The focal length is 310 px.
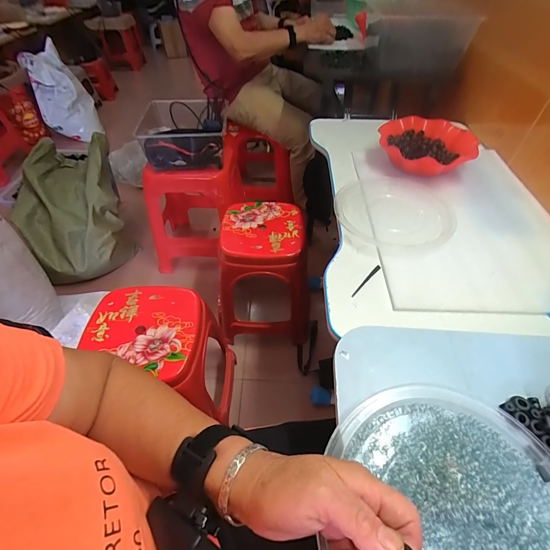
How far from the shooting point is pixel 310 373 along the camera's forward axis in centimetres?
109.3

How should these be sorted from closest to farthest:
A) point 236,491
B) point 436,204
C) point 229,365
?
point 236,491 → point 436,204 → point 229,365

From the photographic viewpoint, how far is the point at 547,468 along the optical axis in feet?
0.98

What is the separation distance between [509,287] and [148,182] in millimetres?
1151

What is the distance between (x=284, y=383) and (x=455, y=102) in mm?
1069

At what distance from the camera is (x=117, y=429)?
0.28m

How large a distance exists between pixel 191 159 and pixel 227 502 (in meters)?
1.09

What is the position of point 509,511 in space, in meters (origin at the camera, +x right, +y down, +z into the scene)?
(0.201, 0.202, 0.265)

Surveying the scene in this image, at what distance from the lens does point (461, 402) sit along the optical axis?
13.03 inches

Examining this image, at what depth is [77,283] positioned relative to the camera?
4.711 ft

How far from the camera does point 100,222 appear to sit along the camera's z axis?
1377 mm

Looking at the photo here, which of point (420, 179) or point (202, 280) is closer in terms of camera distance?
point (420, 179)

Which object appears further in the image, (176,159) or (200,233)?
(200,233)

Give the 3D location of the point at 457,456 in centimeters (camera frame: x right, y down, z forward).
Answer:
(17.0, 16.9, 28.8)

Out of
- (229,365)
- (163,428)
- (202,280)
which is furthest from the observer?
(202,280)

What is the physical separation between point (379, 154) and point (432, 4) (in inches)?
30.37

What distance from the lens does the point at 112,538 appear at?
7.14 inches

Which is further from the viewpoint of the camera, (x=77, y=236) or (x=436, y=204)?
(x=77, y=236)

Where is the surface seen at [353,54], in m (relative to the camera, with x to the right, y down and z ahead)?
(0.260, -0.730, 1.027)

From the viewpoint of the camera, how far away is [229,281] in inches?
37.60

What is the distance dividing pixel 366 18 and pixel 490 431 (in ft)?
4.51

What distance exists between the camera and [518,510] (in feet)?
0.88

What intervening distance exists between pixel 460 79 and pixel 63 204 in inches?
66.47
